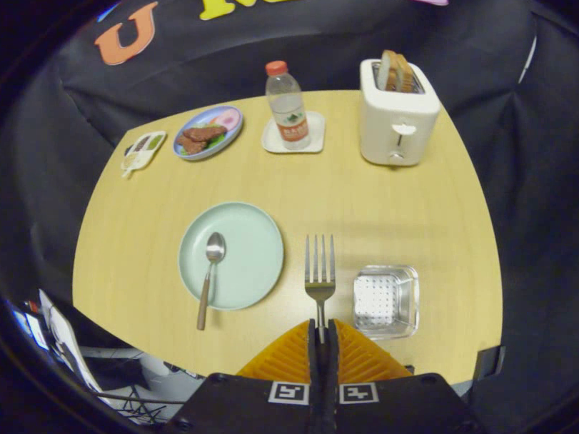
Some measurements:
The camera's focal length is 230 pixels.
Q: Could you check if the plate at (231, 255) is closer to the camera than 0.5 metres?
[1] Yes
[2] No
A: [1]
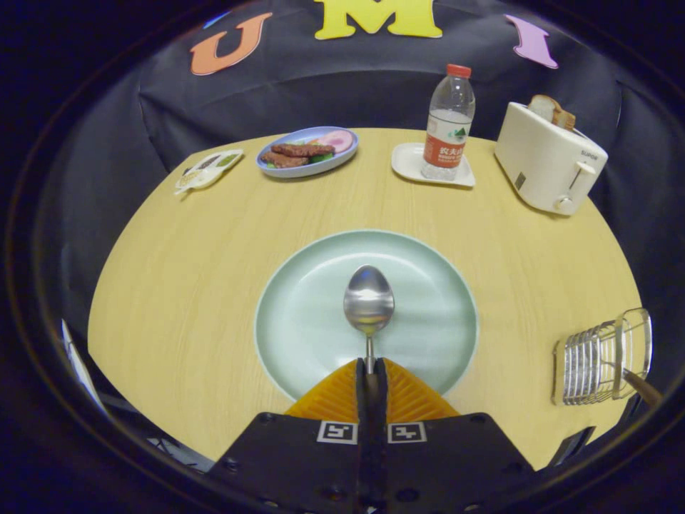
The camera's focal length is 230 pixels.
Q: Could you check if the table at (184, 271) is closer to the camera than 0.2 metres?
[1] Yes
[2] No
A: [2]
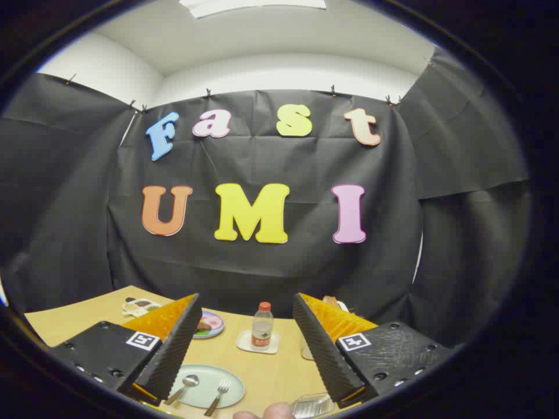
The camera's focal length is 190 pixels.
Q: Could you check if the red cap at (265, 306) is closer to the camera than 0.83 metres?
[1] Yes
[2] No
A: [1]
